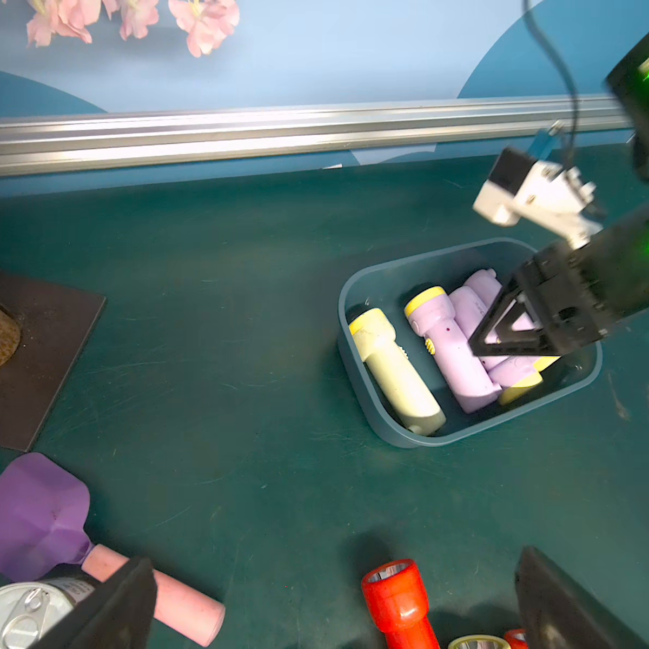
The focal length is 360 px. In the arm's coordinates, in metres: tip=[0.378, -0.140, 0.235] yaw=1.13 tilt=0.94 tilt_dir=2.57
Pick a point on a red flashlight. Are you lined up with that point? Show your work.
Red flashlight: pixel (391, 587)
Going straight down, the gripper lands at: (285, 543)
Error right in the picture ≈ 0.074 m
Error up in the picture ≈ -0.025 m
Picture right, in the arm's axes = (cos(yaw), sin(yaw)) = (cos(1.13), sin(1.13)) = (0.427, 0.904)
Picture up, in the arm's axes = (-sin(yaw), cos(yaw)) = (-0.904, 0.427)
Move = error right × picture right + error up × picture up = 0.074 × (0.427, 0.904) + (-0.025) × (-0.904, 0.427) = (0.054, 0.056) m
New position = tip + move = (0.378, -0.140) + (0.054, 0.056) = (0.432, -0.084) m
Length of the move = √(0.054² + 0.056²) = 0.078 m
Lined up (within 0.02 m)? 0.078 ≥ 0.02, so no
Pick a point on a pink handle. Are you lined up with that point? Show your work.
Pink handle: pixel (193, 614)
Going straight down, the gripper lands at: (285, 543)
Error right in the picture ≈ -0.060 m
Error up in the picture ≈ -0.039 m
Picture right, in the arm's axes = (cos(yaw), sin(yaw)) = (cos(1.13), sin(1.13)) = (0.427, 0.904)
Picture up, in the arm's axes = (-sin(yaw), cos(yaw)) = (-0.904, 0.427)
Move = error right × picture right + error up × picture up = -0.060 × (0.427, 0.904) + (-0.039) × (-0.904, 0.427) = (0.010, -0.071) m
New position = tip + move = (0.378, -0.140) + (0.010, -0.071) = (0.388, -0.211) m
Length of the move = √(0.010² + (-0.071)²) = 0.072 m
Lined up (within 0.02 m)? 0.072 ≥ 0.02, so no
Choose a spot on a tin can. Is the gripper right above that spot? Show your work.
Tin can: pixel (13, 616)
Going straight down, the gripper lands at: (285, 543)
Error right in the picture ≈ -0.154 m
Error up in the picture ≈ -0.034 m
Picture right, in the arm's axes = (cos(yaw), sin(yaw)) = (cos(1.13), sin(1.13)) = (0.427, 0.904)
Picture up, in the arm's axes = (-sin(yaw), cos(yaw)) = (-0.904, 0.427)
Move = error right × picture right + error up × picture up = -0.154 × (0.427, 0.904) + (-0.034) × (-0.904, 0.427) = (-0.035, -0.154) m
New position = tip + move = (0.378, -0.140) + (-0.035, -0.154) = (0.343, -0.294) m
Length of the move = √((-0.035)² + (-0.154)²) = 0.158 m
Lined up (within 0.02 m)? 0.158 ≥ 0.02, so no
